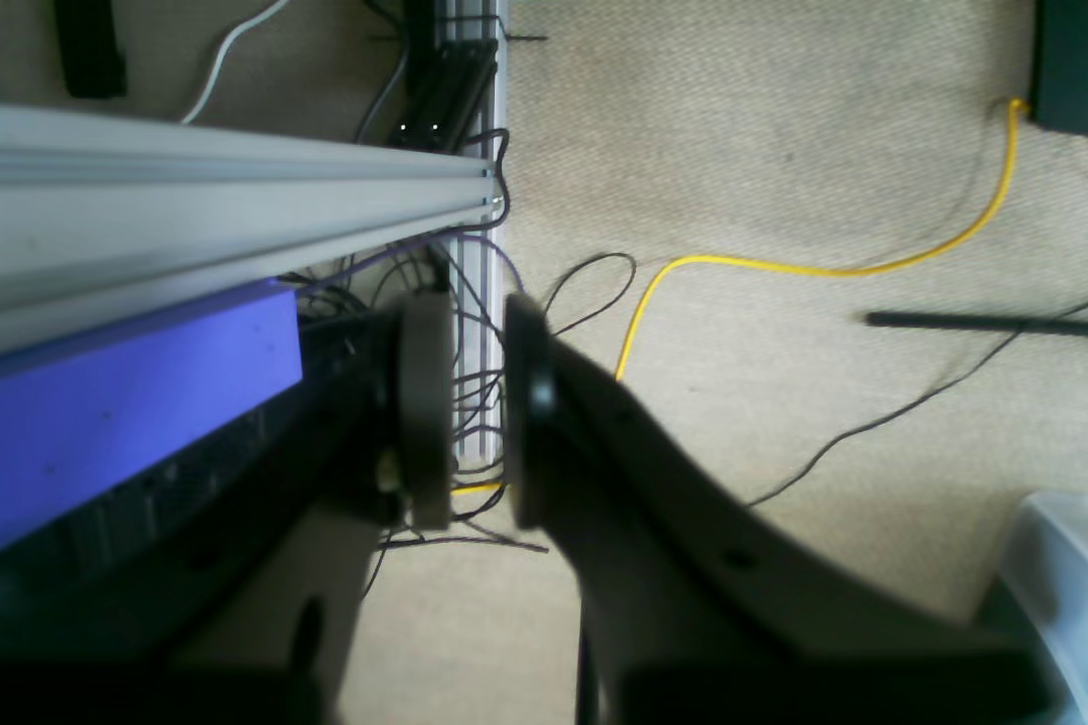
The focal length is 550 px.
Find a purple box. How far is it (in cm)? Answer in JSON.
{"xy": [14, 434], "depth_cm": 12.5}
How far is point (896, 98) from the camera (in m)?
0.567
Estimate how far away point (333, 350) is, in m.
0.706
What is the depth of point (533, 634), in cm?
90.1
